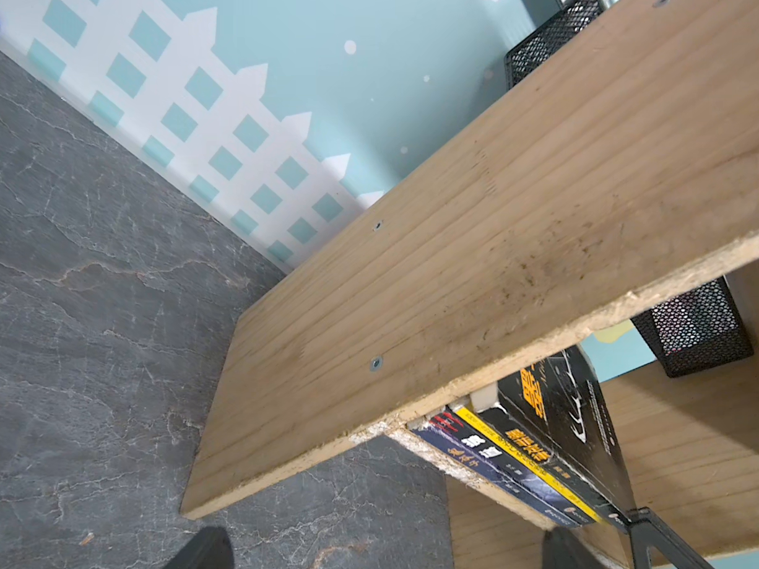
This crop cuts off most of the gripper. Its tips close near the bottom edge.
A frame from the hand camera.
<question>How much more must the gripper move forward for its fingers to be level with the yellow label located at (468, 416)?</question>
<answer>111mm</answer>
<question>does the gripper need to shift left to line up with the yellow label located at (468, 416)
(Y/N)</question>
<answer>N</answer>
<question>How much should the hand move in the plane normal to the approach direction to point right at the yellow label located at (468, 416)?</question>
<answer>47mm to the right, 55mm down</answer>
